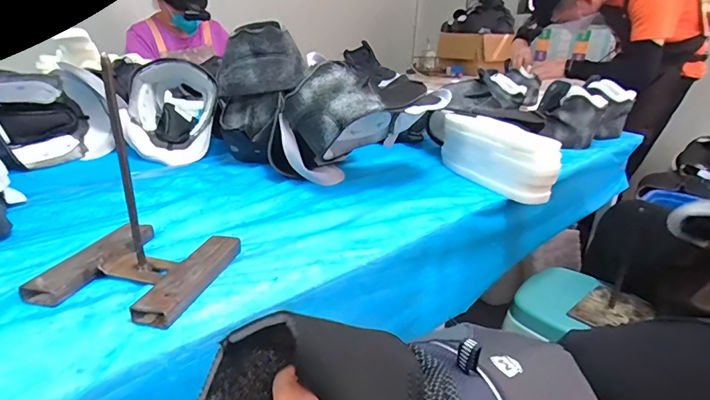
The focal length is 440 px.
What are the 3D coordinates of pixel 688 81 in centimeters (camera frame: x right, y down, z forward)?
(130.5, -46.1, 170.3)

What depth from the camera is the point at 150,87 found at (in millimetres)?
1005

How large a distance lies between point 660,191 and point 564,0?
77.8cm

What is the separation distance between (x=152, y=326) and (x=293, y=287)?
6.02 inches

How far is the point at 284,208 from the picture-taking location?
28.10 inches

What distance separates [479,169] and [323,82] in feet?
1.120

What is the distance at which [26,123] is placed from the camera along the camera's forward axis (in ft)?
2.888

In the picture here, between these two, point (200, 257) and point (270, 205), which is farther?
point (270, 205)

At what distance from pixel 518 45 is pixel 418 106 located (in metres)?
1.244

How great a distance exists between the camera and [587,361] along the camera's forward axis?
73.0cm

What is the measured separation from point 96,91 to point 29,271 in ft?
1.752

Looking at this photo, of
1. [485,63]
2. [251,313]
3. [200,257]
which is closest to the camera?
[251,313]

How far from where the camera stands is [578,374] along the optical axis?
0.954ft

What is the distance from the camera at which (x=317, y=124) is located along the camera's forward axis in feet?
2.324

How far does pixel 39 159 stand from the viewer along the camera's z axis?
801 millimetres

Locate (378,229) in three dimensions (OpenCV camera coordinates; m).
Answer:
(0.034, 0.043, 0.641)

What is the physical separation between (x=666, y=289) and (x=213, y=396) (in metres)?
1.092

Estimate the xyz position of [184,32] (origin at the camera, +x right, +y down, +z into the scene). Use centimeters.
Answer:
(-69.5, -68.1, 177.3)

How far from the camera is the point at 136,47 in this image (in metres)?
1.755

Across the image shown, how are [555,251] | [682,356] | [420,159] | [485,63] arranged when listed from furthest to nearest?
[485,63] → [555,251] → [420,159] → [682,356]

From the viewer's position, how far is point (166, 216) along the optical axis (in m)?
0.666

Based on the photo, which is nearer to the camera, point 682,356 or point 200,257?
point 200,257

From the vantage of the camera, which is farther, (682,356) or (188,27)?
(188,27)
